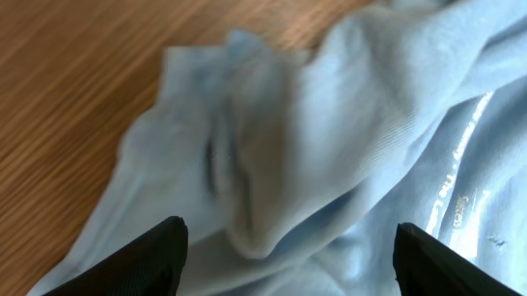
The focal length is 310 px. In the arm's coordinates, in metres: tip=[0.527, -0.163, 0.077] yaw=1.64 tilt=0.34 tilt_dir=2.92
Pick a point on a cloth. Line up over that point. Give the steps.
Cloth: at (294, 147)
Where the gripper would land: (276, 170)
Offset right in the picture ≈ 0.010 m
Offset up in the picture ≈ 0.012 m
Picture right, in the arm's axes = (cos(yaw), sin(yaw)) = (cos(1.64), sin(1.64)) = (-0.069, 0.998)
Picture up, in the arm's axes = (-sin(yaw), cos(yaw)) = (-0.998, -0.069)
Move = offset right · picture right + offset up · picture up = 0.010 · (-0.069, 0.998) + 0.012 · (-0.998, -0.069) = (-0.013, 0.009) m
Target = tip + move = (0.527, -0.163) + (-0.013, 0.009) = (0.514, -0.154) m
Length of the move = √((-0.013)² + 0.009²) = 0.016 m
Lined up before the move (within 0.02 m)? 0.016 < 0.02, so yes
